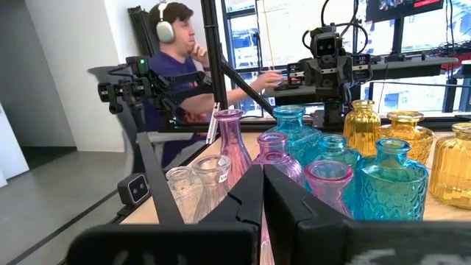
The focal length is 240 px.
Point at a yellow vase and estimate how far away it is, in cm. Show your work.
Pixel: (362, 124)
Edge pixels: (344, 124), (377, 129)
Size in the image = √((377 - 344)² + (129 - 124)²) = 33 px
True size ≈ 5.1 cm
Depth = focal length · true size / size in the image = 240 · 5.1 / 33 = 37.1 cm
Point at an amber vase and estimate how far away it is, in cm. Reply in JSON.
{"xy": [402, 129], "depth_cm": 33.5}
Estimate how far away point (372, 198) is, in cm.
24.3
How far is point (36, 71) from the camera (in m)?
3.294
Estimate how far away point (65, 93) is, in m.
3.288
